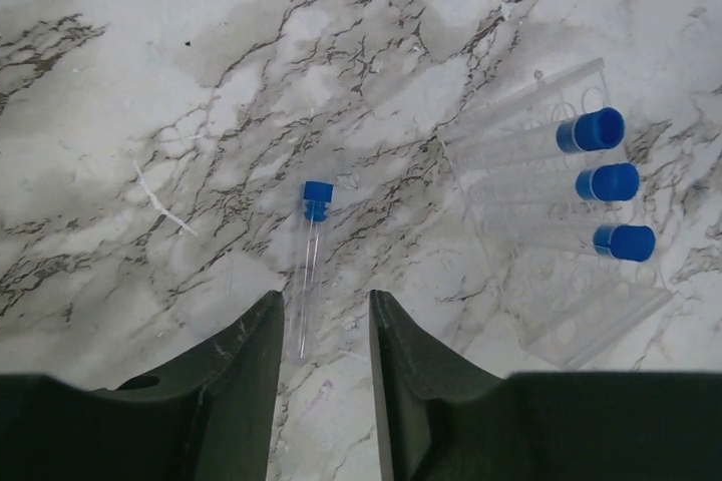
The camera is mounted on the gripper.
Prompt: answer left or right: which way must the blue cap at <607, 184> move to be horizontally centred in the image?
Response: Left.

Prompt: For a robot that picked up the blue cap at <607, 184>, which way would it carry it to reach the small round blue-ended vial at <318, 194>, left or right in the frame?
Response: Left.

